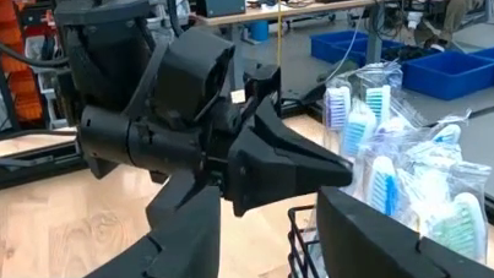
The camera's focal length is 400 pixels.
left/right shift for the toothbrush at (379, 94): 0.088 m right
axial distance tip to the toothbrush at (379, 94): 0.157 m
